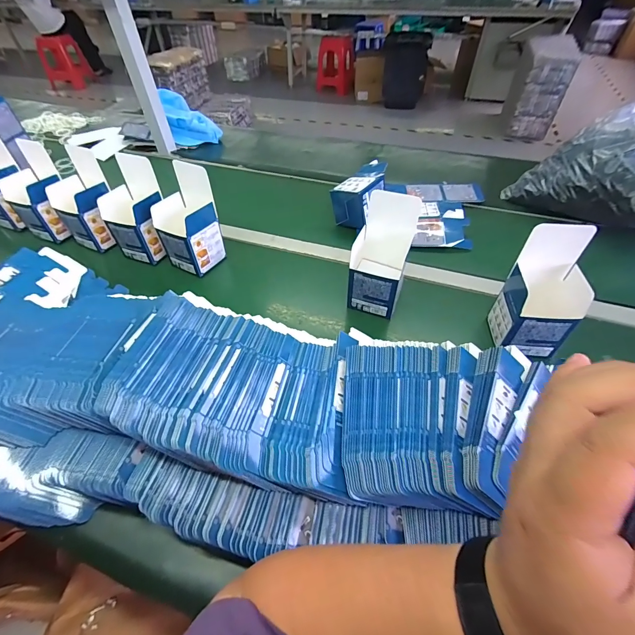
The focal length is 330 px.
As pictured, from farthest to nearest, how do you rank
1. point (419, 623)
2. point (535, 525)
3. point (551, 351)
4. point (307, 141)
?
point (307, 141) > point (551, 351) > point (419, 623) > point (535, 525)

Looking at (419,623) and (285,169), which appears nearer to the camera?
(419,623)

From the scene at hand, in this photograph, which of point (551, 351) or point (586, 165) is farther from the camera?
point (586, 165)

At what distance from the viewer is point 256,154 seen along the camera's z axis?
3.276ft

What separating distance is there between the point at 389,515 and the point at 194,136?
44.13 inches

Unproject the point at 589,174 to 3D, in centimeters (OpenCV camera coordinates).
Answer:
(54.9, -28.8, 66.2)

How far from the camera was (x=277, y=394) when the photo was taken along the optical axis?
37.0 centimetres

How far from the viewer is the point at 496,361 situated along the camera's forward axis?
0.373m

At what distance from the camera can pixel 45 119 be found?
3.815ft

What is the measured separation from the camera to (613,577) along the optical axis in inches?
4.97

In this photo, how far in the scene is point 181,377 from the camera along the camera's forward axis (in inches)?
14.16

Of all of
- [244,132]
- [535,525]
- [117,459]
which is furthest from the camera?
[244,132]

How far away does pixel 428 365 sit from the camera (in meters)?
0.385

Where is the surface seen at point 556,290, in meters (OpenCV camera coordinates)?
(0.344, -0.039, 0.473)

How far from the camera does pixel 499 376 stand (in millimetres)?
362

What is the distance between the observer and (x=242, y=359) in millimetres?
377

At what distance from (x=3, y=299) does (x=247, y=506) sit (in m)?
0.456

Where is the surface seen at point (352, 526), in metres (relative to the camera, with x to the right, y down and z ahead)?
(0.035, 0.209, 0.329)

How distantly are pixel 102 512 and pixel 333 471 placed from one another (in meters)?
0.281

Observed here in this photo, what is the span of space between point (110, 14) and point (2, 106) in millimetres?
398

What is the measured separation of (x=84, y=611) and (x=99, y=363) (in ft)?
2.394

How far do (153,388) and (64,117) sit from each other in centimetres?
136.9

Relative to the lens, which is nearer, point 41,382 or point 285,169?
point 41,382
